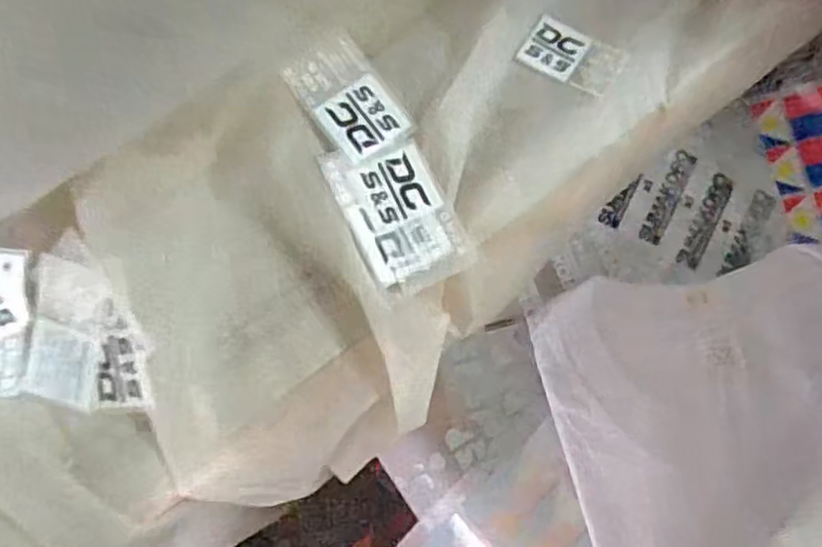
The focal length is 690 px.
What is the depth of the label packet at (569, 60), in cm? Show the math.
Endpoints: (526, 36), (614, 78)
True size ~ 5.0 cm
Size in the image = sqrt((614 - 526)**2 + (78 - 36)**2) = 98 px
Depth = focal length * true size / size in the image = 690 * 5.0 / 98 = 35.2 cm
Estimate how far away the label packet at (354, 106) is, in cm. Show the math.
Endpoints: (308, 48), (386, 152)
True size ~ 6.6 cm
Size in the image = sqrt((386 - 308)**2 + (152 - 48)**2) = 130 px
Depth = focal length * true size / size in the image = 690 * 6.6 / 130 = 35.0 cm
